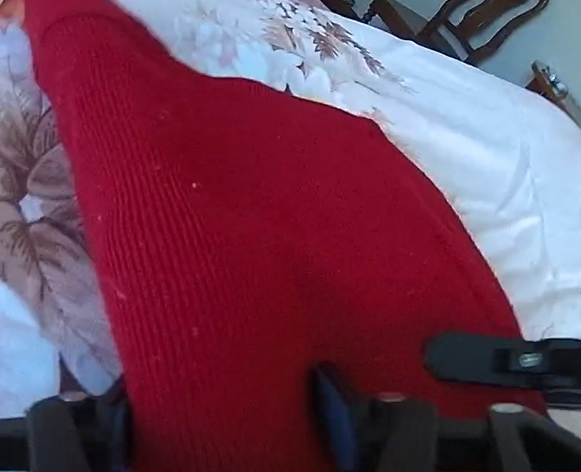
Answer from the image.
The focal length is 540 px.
[request] For point [469, 26] and point [13, 212], which is farther from the camera?
[reply] Point [469, 26].
[request] From the viewpoint of this shot, is point [429, 28] under 1300 millimetres away? Reply YES or NO.
[reply] NO.
[request] Looking at this photo, what's the depth of point [353, 336]?
[reply] 159 millimetres.
[request] Tell me the distance from the viewpoint to point [59, 11].
[reply] 177 millimetres.
[request] Order point [558, 19] and point [227, 319] by distance to the camera: which is closest?
[reply] Point [227, 319].
[request] Please give distance of point [353, 336] from point [59, 11].
[reply] 158 millimetres.
[request] Between point [558, 19] and point [227, 319], how far is it?
[reply] 2455 millimetres.
